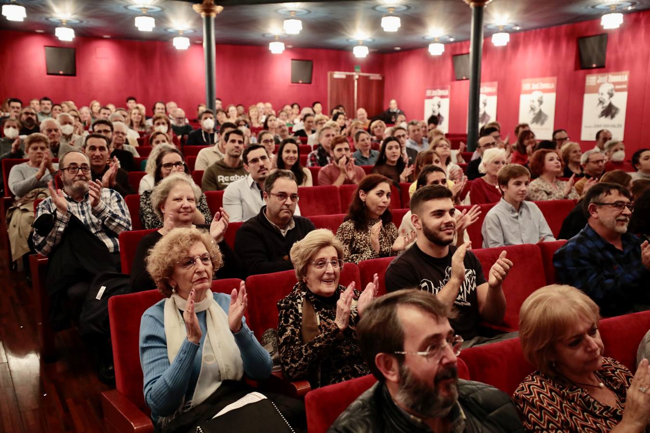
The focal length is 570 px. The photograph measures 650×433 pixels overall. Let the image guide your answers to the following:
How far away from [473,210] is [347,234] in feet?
2.59

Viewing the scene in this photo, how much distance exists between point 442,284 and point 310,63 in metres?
14.8

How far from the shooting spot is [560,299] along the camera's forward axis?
1792mm

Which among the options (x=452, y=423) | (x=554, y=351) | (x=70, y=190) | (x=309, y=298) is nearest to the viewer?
(x=452, y=423)

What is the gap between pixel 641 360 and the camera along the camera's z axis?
2018 millimetres

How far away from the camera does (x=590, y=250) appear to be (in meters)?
2.89

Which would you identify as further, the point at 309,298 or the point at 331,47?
the point at 331,47

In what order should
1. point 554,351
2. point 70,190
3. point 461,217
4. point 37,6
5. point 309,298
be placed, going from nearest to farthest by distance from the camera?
point 554,351, point 309,298, point 461,217, point 70,190, point 37,6

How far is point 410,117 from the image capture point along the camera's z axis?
16.6 metres

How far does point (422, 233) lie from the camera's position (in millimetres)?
2625

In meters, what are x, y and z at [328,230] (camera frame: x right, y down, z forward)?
(0.02, 0.06, 2.40)

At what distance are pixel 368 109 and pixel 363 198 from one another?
1433cm

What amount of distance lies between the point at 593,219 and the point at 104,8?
9920mm

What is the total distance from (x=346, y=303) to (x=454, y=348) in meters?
0.66

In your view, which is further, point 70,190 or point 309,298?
point 70,190

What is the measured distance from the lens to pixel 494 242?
379cm

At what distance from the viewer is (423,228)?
8.55 feet

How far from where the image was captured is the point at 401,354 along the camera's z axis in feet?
4.61

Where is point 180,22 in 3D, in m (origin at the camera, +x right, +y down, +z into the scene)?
(-2.97, -4.01, 11.71)

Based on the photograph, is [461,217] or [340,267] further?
[461,217]

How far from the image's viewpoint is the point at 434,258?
8.55 feet

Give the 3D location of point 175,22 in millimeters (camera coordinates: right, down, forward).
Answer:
(-3073, -4006, 11711)

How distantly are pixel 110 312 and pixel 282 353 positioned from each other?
2.25 feet
